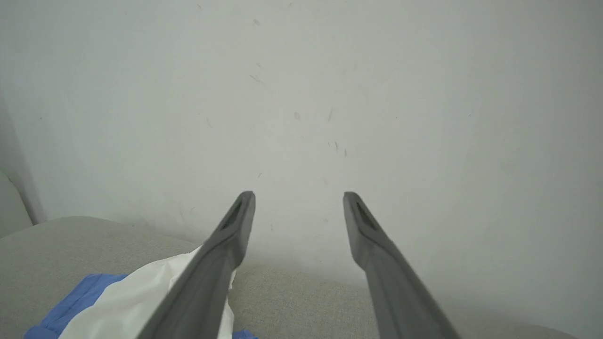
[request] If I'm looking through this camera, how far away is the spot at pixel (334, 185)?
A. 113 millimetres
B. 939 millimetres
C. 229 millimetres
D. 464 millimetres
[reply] D
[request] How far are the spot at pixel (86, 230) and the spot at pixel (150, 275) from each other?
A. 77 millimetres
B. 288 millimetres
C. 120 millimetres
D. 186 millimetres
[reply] B
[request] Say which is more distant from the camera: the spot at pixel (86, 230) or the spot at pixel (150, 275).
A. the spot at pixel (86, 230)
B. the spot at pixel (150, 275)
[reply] A
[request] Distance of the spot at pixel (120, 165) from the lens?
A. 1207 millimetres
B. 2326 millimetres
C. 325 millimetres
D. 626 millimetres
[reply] D
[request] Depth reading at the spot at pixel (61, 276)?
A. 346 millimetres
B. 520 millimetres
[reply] A
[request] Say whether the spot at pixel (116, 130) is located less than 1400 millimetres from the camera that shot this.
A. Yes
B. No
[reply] A
